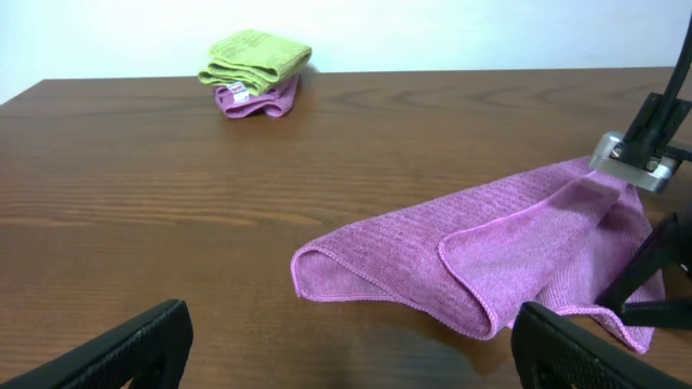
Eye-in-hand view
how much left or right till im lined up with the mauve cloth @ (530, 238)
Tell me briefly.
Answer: Roughly 14.9 centimeters to the right for the mauve cloth @ (530, 238).
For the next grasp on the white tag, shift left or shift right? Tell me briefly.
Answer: left
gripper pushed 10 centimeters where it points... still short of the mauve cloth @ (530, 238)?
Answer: yes
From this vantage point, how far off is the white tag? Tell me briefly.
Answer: 45.8 centimeters or so.
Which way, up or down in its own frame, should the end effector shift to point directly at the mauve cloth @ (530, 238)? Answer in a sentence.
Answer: In gripper coordinates, the vertical direction toward the mauve cloth @ (530, 238) is down.
